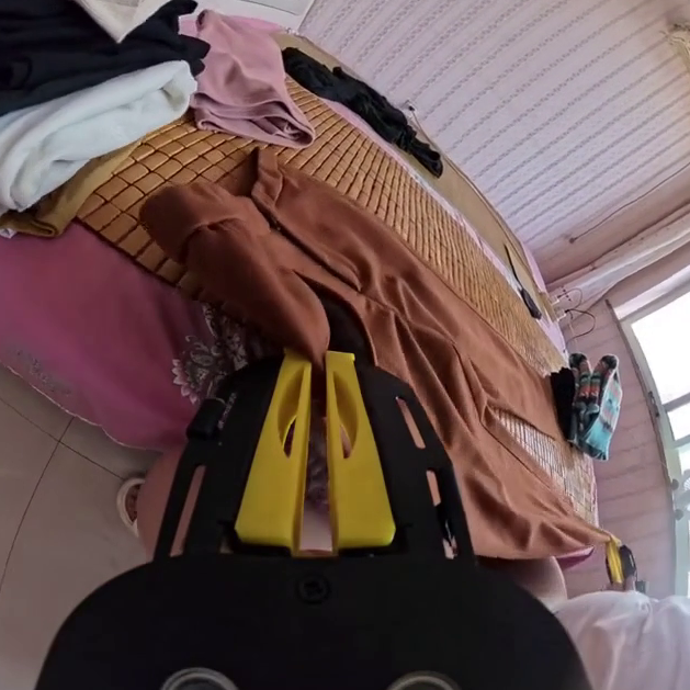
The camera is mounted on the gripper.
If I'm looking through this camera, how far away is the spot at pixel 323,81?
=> Depth: 649 mm.
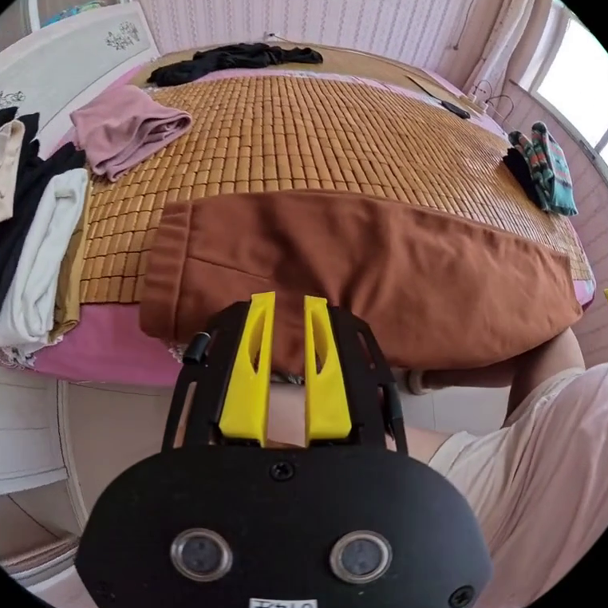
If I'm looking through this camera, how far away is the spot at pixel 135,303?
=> Depth: 215 mm.
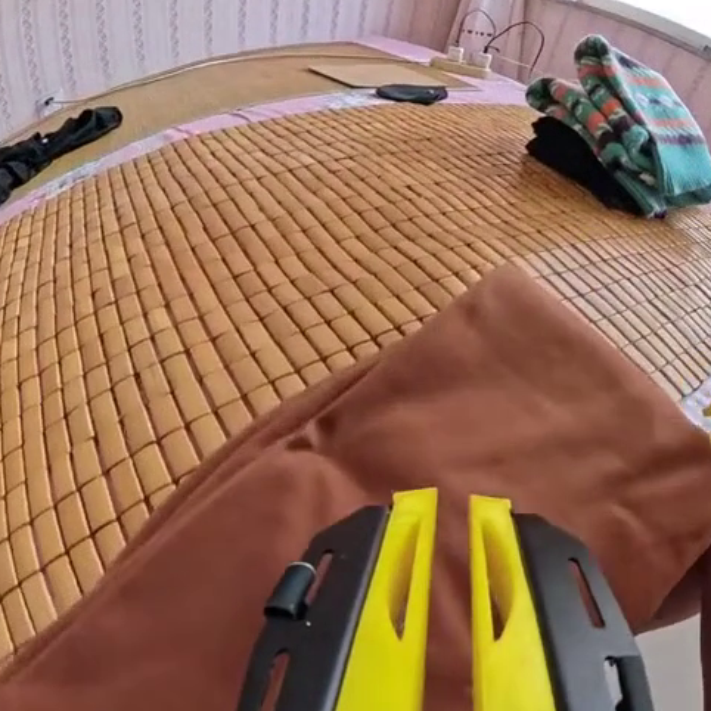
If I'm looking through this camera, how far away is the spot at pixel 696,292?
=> Depth: 404 mm.
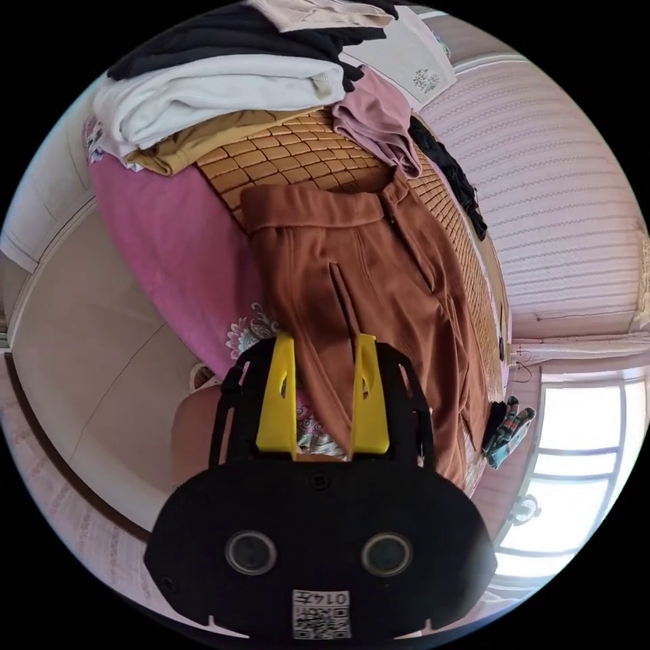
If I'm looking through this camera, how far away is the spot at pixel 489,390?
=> Depth: 569 mm.
